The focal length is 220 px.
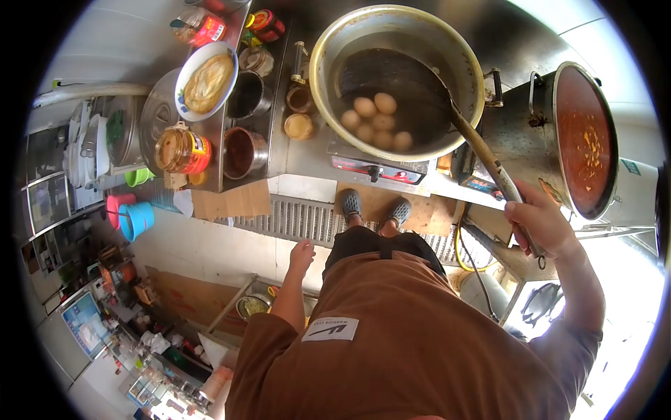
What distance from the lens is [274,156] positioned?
23.71 inches

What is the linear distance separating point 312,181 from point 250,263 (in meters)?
0.810

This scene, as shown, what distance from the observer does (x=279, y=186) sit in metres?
1.337

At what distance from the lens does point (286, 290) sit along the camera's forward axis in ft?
1.675

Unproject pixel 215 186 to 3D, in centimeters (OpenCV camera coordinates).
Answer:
(-25.4, -5.8, 37.5)

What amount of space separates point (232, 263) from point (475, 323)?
5.576 feet

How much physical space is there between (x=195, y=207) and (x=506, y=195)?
1865mm

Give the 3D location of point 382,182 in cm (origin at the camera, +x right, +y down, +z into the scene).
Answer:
(13.1, -10.6, 68.8)

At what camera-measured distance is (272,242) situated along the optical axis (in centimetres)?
144.7

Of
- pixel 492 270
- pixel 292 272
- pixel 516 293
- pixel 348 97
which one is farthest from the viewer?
pixel 492 270

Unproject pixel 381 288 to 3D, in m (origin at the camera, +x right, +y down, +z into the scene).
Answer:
(0.062, 0.116, 0.329)

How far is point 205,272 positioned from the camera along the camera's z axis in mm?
1646

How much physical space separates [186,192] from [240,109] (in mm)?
1391

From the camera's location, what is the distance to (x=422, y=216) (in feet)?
4.140

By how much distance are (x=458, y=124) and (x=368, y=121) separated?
20.8 centimetres

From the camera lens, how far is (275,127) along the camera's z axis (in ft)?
1.840

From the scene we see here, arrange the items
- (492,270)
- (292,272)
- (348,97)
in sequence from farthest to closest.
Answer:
1. (492,270)
2. (292,272)
3. (348,97)

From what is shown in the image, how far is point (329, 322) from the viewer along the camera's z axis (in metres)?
0.261

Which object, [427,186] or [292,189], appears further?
[292,189]

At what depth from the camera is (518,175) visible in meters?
0.399

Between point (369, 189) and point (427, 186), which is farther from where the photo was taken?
point (369, 189)

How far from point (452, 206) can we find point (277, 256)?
121.8 cm

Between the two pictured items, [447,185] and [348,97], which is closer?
[348,97]
